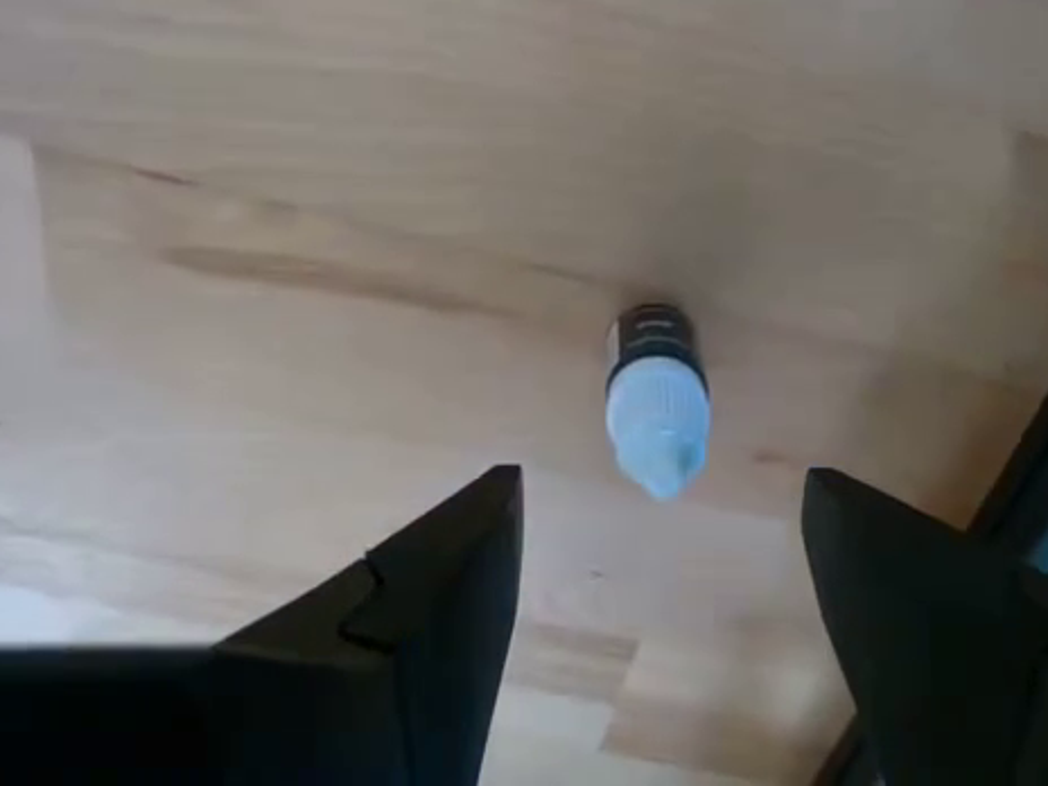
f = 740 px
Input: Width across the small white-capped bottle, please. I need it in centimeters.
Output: Around 1.7 centimetres
